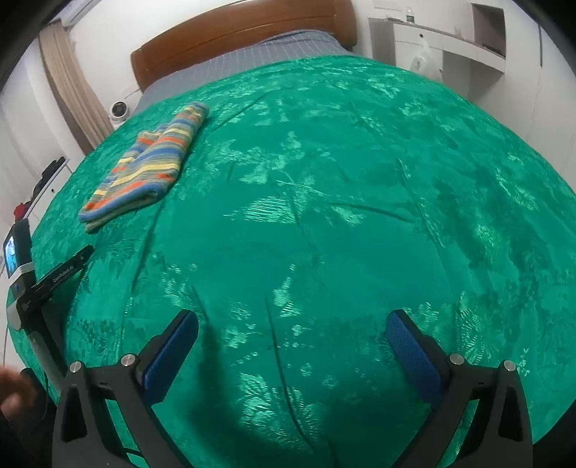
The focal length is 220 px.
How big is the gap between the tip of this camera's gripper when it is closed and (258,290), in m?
0.023

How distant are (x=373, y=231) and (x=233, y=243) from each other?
97 millimetres

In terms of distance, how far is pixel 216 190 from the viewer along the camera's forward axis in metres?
0.200

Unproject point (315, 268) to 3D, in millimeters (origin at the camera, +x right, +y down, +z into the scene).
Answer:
(15, 12, 133)

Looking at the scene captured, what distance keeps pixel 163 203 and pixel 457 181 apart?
298mm

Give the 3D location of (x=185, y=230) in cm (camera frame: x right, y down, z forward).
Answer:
(-9.0, -1.5, 17.4)

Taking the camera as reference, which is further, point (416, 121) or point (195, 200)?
point (416, 121)

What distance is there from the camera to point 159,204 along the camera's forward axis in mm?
210

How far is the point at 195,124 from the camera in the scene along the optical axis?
30.2cm

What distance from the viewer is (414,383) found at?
0.068 m

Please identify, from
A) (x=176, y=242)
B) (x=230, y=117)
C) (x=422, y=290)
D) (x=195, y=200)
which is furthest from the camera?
(x=230, y=117)

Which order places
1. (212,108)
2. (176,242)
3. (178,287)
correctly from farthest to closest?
(212,108) → (176,242) → (178,287)

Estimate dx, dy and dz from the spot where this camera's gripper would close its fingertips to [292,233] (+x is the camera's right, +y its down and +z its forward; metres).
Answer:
(0.000, -0.046, 0.022)

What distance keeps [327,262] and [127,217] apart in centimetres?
23.6

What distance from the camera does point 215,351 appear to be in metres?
0.112

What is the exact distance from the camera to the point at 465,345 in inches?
3.43

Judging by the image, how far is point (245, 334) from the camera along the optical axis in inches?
4.56

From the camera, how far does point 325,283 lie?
12.6 cm

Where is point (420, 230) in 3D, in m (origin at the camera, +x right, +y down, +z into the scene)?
(0.089, -0.011, 0.135)

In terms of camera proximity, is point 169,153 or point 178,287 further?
point 169,153

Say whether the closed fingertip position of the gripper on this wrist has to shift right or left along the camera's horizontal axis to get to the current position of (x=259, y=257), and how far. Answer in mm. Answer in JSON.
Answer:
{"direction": "left", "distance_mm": 21}

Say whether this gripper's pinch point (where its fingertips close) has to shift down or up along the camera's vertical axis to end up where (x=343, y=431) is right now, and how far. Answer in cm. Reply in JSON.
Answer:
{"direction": "down", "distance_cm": 5.3}

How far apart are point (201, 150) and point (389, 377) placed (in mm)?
321

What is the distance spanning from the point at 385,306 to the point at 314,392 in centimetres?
5.9

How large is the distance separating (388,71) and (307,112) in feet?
1.111

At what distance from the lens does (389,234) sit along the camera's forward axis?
5.42 inches

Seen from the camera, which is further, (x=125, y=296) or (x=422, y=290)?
(x=125, y=296)
